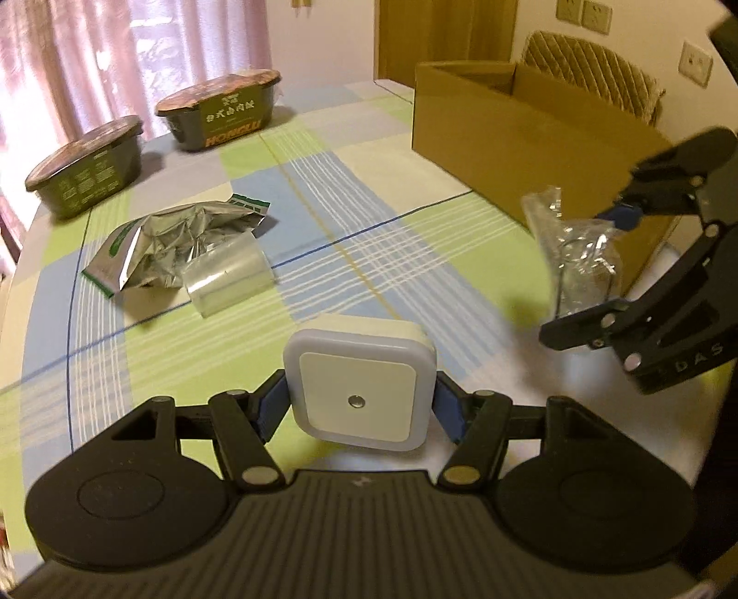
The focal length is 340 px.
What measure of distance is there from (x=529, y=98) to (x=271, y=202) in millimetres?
427

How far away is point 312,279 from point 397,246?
8.6 cm

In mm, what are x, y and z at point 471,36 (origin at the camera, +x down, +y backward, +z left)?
(-702, -707, -299)

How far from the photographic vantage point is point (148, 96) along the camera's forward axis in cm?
104.0

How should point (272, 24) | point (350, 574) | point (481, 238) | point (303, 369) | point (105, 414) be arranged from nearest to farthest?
point (350, 574), point (303, 369), point (105, 414), point (481, 238), point (272, 24)

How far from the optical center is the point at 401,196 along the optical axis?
37.0cm

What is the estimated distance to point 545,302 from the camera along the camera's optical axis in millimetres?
272

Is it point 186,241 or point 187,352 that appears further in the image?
point 186,241

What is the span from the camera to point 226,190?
1.266ft

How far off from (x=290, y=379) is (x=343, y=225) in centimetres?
22.8

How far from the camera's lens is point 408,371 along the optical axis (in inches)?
4.80

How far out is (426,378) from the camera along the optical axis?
0.122 m

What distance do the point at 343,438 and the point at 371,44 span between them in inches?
31.48

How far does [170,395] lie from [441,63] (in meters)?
0.468

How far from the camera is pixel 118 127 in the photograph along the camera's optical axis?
36.7 cm

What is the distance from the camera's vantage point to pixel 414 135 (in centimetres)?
42.6

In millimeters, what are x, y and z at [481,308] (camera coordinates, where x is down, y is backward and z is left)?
(12, -269, -98)

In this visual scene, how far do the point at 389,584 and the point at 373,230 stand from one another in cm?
31.6

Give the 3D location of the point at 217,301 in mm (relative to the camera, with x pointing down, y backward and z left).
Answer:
(6, -270, 119)

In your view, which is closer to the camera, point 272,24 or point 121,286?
point 121,286

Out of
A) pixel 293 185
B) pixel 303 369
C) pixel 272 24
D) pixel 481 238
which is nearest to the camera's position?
pixel 303 369

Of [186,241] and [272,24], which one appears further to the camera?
[272,24]

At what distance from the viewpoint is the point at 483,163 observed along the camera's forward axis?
1.130ft
